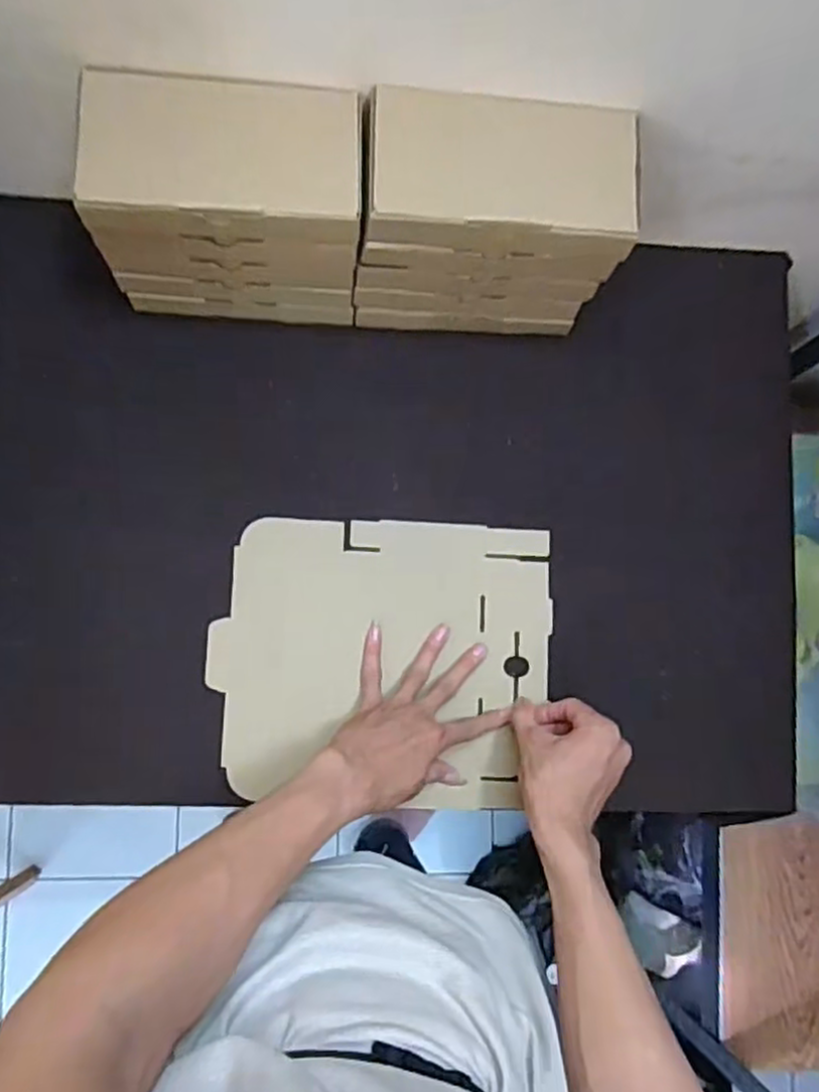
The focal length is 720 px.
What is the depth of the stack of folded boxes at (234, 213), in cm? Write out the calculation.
Opposite edges: (73, 197), (360, 197)
Physical span: about 23.1 cm
Span in pixels = 360 - 73 = 287 px
Depth = focal length * physical span / span in pixels = 720 * 23.1 / 287 = 58.0 cm
